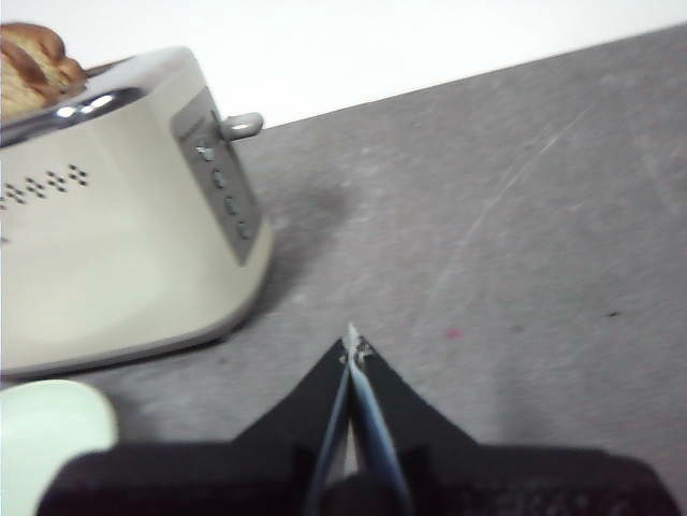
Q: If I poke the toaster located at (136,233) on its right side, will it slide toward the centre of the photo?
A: no
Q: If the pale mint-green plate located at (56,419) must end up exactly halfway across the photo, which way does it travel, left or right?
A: right
